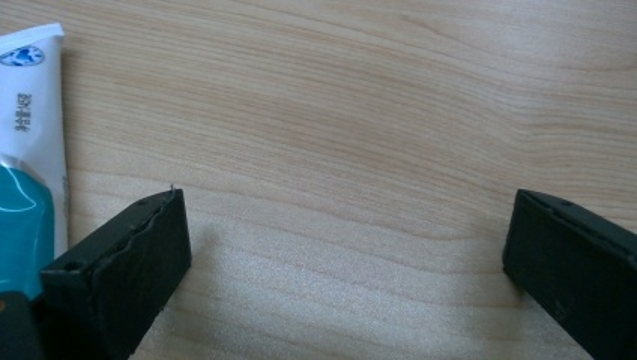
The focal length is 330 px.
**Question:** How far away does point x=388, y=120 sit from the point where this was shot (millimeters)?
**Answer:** 119 millimeters.

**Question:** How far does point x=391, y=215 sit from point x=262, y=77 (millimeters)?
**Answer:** 73 millimeters.

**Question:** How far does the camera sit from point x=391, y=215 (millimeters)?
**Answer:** 103 millimeters.

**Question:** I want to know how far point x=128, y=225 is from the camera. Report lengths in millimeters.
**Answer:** 65 millimeters.

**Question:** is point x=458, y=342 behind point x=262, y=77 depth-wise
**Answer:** No.

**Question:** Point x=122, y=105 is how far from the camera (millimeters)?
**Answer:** 122 millimeters.

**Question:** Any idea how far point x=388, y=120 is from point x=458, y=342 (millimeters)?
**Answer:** 74 millimeters.

